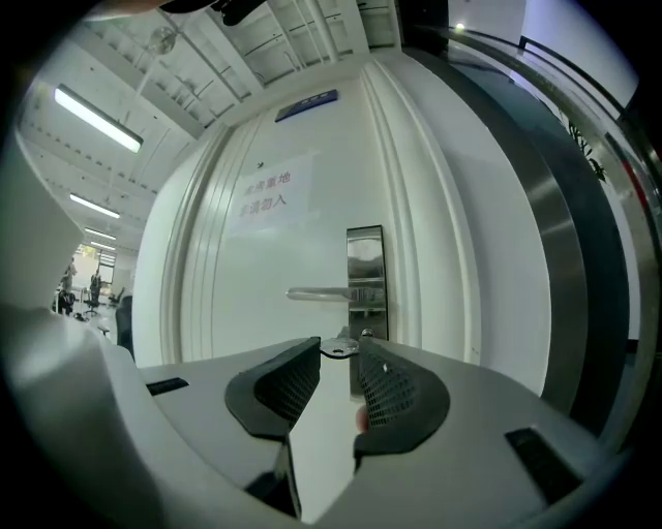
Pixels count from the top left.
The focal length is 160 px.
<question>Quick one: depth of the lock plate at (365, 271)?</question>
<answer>11 inches</answer>
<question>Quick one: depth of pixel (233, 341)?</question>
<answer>14 inches</answer>
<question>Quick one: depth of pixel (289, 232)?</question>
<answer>14 inches</answer>
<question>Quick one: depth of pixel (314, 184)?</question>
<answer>15 inches</answer>
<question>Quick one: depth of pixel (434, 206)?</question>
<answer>9 inches</answer>
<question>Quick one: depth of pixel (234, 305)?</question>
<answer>15 inches</answer>
